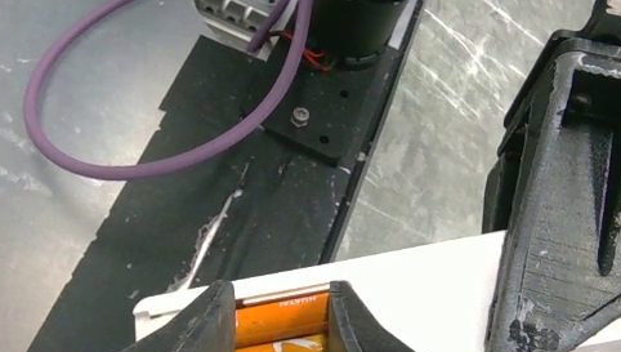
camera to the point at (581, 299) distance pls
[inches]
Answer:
Approx. 5.4 inches
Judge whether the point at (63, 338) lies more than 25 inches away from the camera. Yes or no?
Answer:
No
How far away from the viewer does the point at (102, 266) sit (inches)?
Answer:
Approx. 11.2 inches
